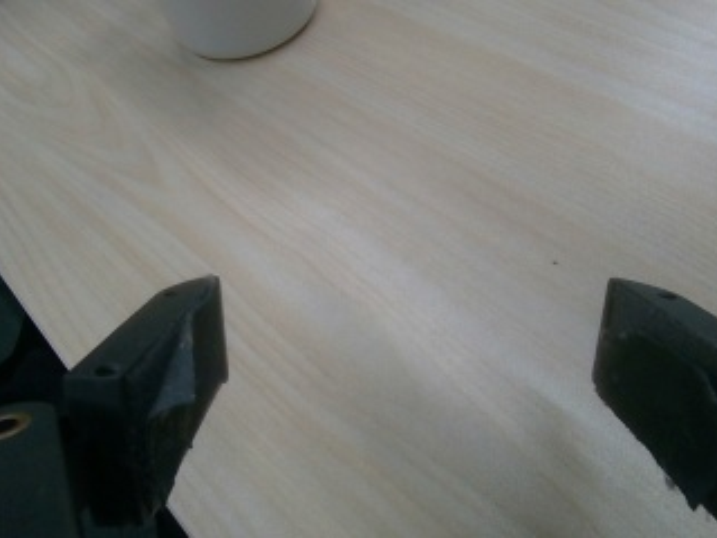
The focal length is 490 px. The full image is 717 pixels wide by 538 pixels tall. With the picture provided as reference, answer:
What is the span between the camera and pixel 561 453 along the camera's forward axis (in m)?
0.122

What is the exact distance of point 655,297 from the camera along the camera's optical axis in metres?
0.083

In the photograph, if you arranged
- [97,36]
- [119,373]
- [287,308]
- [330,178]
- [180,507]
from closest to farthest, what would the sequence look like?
[119,373]
[180,507]
[287,308]
[330,178]
[97,36]

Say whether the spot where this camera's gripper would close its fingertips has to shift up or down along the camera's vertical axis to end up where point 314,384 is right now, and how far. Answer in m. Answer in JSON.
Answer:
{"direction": "down", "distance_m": 0.025}

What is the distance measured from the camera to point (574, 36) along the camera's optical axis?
0.632 feet

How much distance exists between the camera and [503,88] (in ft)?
0.608

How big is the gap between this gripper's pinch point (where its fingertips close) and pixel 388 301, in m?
0.038

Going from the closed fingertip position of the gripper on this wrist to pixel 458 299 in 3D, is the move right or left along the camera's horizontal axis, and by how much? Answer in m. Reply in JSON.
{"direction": "right", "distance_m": 0.020}

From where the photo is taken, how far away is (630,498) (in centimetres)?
11.5

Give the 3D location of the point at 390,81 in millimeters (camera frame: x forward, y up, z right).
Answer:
(197, 76, 13)

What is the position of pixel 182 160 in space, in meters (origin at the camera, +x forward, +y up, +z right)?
(0.194, 0.043, -0.070)

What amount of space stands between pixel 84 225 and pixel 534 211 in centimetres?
16.6

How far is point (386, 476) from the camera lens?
12.6 cm

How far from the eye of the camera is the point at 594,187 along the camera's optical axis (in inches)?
6.18

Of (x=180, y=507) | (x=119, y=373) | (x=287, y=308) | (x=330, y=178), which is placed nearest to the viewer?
(x=119, y=373)

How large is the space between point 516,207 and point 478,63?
0.072 metres

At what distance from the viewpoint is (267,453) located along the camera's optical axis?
0.134 meters

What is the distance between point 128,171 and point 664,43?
0.705ft

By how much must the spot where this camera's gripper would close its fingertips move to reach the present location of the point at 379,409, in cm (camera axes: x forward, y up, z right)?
(2.3, -3.0, -0.4)

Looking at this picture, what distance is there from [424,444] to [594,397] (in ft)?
0.153

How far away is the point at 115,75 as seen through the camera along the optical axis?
0.231m

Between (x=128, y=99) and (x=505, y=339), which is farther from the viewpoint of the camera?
(x=128, y=99)

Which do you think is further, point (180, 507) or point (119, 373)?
point (180, 507)

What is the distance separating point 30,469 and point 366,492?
0.287 feet

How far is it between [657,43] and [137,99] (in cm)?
21.6

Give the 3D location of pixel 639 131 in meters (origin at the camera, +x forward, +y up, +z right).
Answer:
(0.165, 0.047, 0.096)

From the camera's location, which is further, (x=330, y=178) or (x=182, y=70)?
(x=182, y=70)
